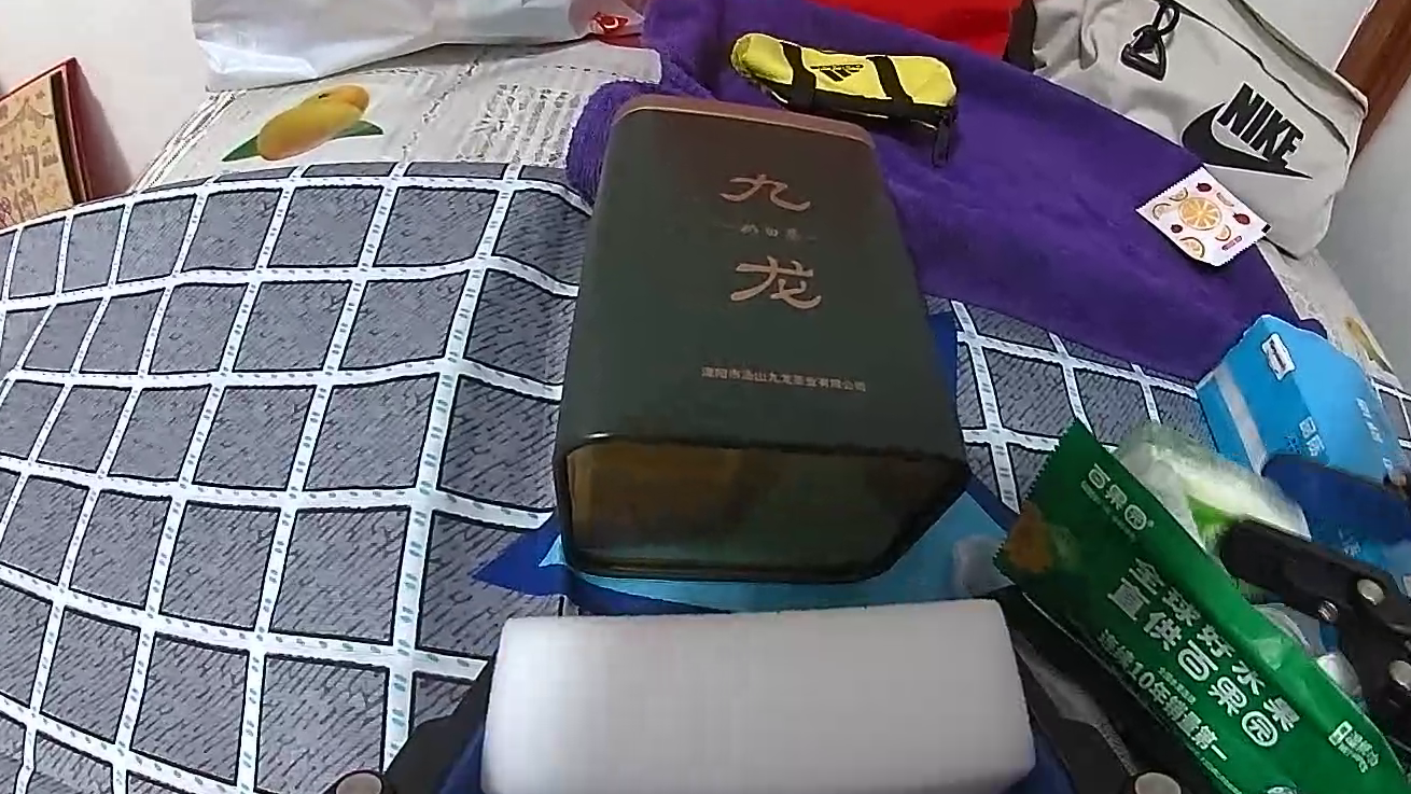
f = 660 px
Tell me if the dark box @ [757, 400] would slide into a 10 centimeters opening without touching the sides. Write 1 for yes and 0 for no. 1
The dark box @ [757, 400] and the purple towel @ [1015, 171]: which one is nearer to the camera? The dark box
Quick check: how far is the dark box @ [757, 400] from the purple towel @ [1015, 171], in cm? 27.7 centimeters
